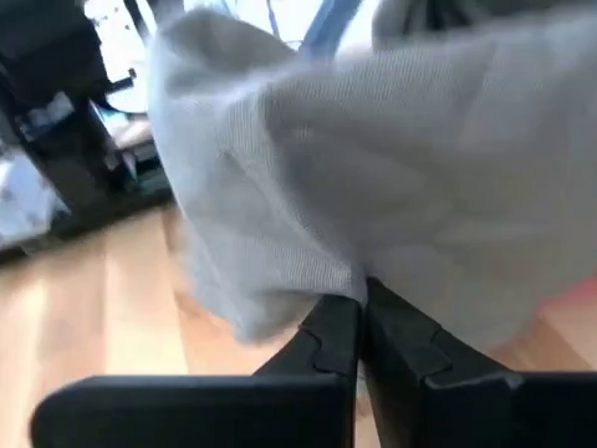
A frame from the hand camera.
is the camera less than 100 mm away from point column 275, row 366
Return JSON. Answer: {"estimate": true}
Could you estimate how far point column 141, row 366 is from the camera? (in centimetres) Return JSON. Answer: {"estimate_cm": 22}
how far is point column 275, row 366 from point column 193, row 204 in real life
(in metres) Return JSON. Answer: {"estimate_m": 0.05}
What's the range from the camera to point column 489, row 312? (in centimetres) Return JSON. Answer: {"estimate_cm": 13}
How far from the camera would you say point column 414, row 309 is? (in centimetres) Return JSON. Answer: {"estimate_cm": 8}
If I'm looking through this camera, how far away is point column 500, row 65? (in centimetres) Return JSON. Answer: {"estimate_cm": 9}
